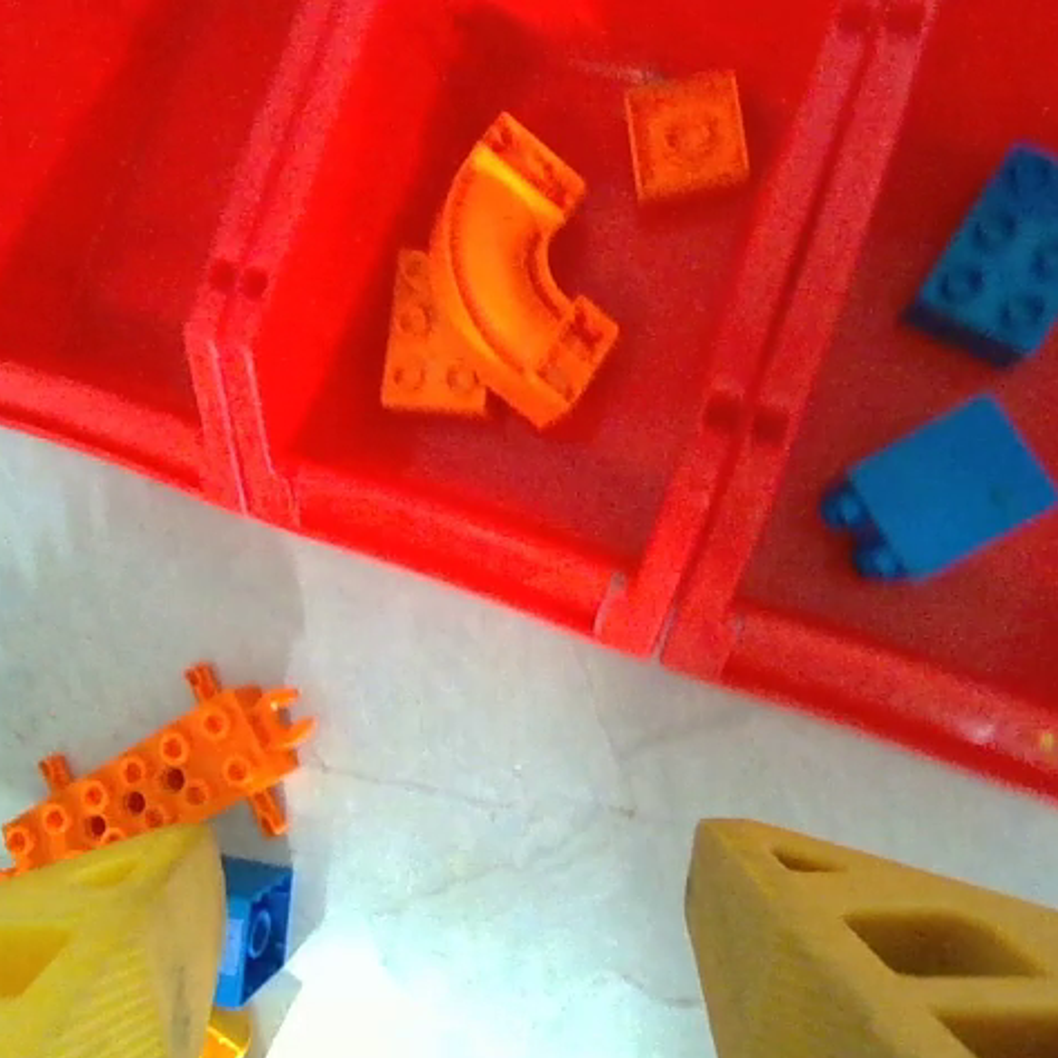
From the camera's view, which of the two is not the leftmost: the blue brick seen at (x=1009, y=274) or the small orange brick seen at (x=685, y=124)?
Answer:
the blue brick
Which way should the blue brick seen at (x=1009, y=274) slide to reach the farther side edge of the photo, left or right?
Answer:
left
